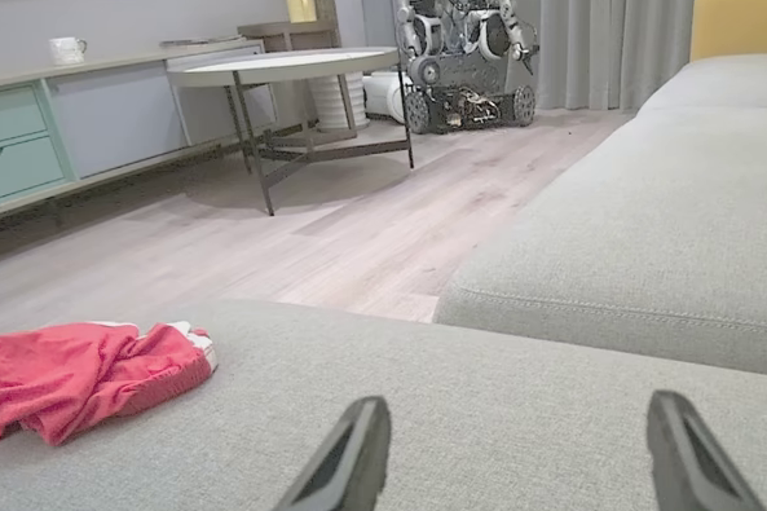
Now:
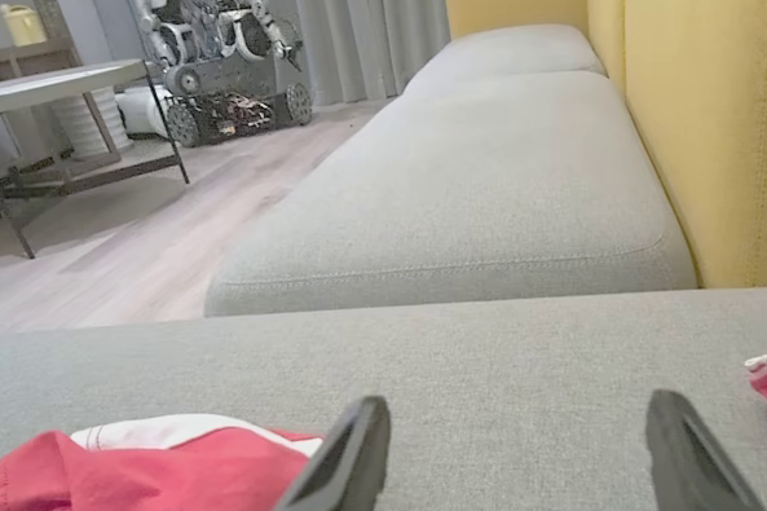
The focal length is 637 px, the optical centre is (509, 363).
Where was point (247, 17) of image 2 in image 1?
[494, 17]
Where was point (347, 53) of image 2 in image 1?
[578, 61]
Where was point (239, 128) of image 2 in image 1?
[465, 122]
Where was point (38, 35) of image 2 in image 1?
[310, 14]
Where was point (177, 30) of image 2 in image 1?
[428, 23]
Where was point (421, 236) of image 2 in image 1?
[670, 278]
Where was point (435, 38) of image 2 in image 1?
[670, 55]
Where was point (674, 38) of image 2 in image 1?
out of view
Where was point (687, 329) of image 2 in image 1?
out of view
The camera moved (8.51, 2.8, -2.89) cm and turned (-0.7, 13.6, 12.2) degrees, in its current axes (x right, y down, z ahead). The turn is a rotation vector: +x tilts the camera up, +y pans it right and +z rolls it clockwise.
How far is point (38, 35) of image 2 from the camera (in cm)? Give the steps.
Same point in image 1: (310, 14)
Lens distortion: too large to triangulate
Depth ~ 270.8 cm
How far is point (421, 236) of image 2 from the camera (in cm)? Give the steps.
Same point in image 1: (670, 278)
Lens distortion: small
Corrected for the turn = (670, 278) rotated by (0.7, -13.6, -12.2) degrees = (495, 257)
Disparity in x = 495 - 421 = 74 px
Pixels from centre = 495 - 509 = -14 px
Depth = (focal length * move right - pixels from centre * move ahead) / disparity = (637 * 8.51 - (-14) * (-2.89)) / 74 = (5420.87 - 40.46) / 74 = 5380.41 / 74 = 72.7 cm
